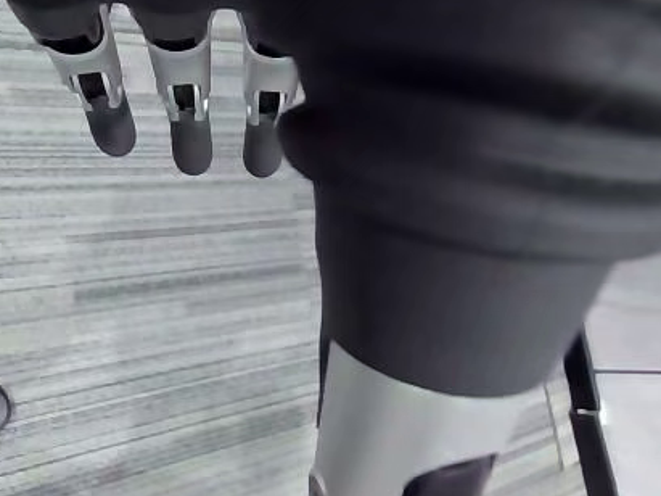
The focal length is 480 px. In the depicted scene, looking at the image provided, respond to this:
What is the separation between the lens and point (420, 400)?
0.209 ft

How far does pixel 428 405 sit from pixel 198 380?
0.607 m

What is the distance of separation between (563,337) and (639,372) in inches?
42.57

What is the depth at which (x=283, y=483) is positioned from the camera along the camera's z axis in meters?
0.665

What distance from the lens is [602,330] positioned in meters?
1.028

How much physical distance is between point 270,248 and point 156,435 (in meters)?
0.287

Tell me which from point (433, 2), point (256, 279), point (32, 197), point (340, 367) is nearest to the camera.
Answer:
point (433, 2)

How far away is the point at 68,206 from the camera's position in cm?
57.0

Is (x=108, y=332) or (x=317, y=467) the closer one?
(x=317, y=467)

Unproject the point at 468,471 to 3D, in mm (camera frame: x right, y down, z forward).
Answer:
(20, 32, 74)

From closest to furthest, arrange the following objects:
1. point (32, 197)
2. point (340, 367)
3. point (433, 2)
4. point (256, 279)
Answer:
point (433, 2), point (340, 367), point (32, 197), point (256, 279)

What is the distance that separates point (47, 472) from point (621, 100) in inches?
25.37

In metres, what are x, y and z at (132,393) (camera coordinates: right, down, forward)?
(-0.242, 0.178, 0.580)

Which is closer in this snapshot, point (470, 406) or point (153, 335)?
point (470, 406)

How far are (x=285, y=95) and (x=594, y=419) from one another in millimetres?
1136

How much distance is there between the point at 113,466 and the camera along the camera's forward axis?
560 mm

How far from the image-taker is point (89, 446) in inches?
21.61

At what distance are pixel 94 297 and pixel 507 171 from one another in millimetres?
607

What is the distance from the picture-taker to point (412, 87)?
0.050 meters

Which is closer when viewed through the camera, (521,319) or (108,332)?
(521,319)

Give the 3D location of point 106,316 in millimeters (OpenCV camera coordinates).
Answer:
(-274, 83, 575)

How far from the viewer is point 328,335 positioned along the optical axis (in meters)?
0.070

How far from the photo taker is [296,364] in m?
0.700
